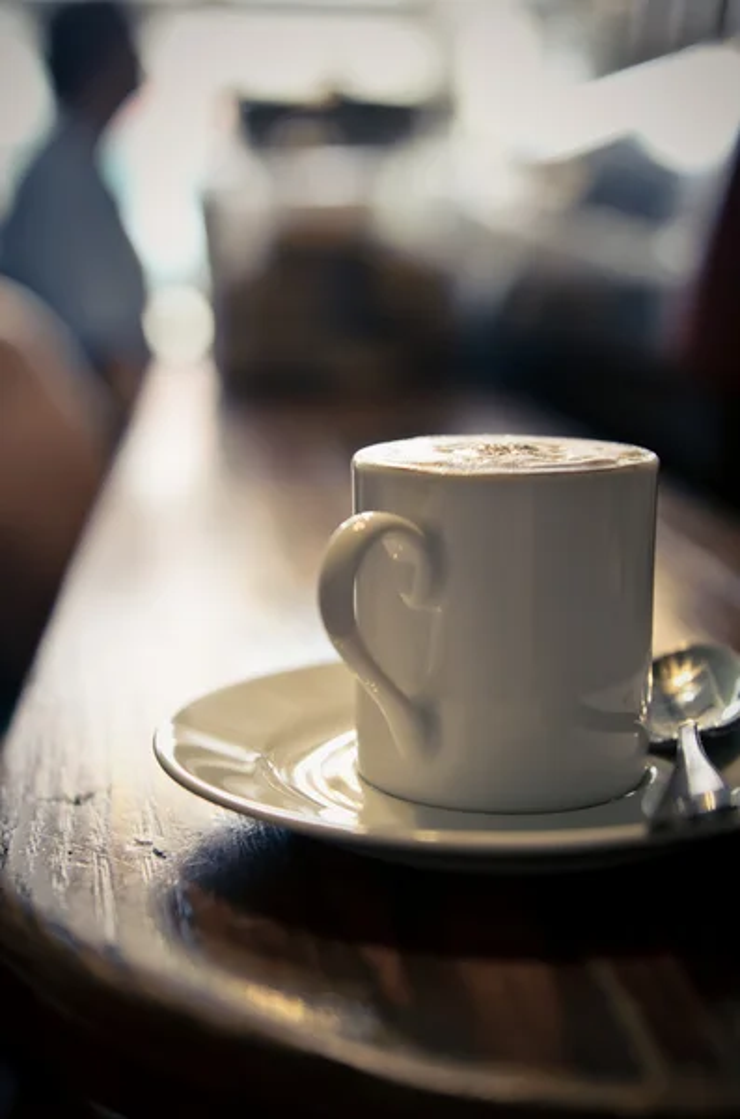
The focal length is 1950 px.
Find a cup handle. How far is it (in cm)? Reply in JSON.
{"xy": [347, 621], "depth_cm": 47.2}
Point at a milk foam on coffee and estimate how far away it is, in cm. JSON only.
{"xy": [502, 454], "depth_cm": 49.8}
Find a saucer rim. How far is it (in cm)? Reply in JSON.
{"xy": [411, 836], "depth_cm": 42.4}
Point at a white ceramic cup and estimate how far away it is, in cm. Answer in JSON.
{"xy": [498, 620], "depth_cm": 46.4}
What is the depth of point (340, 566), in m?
0.468
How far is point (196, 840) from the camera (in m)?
0.468
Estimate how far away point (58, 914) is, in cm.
42.8
